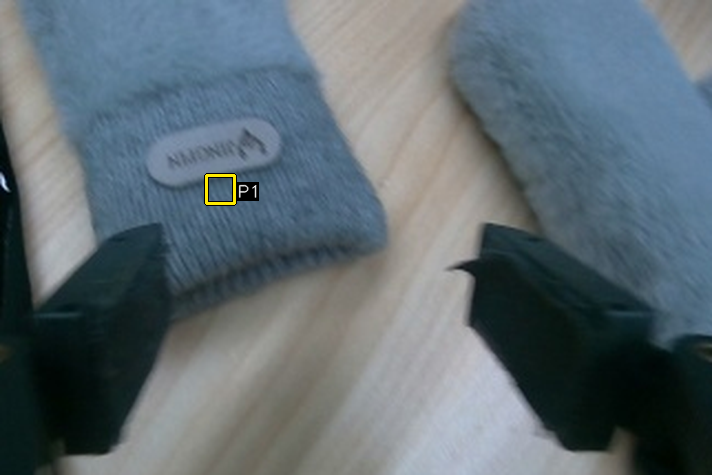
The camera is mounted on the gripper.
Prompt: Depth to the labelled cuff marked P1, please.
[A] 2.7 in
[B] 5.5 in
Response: B

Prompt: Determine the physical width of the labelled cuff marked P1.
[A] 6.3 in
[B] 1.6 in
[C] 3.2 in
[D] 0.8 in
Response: C

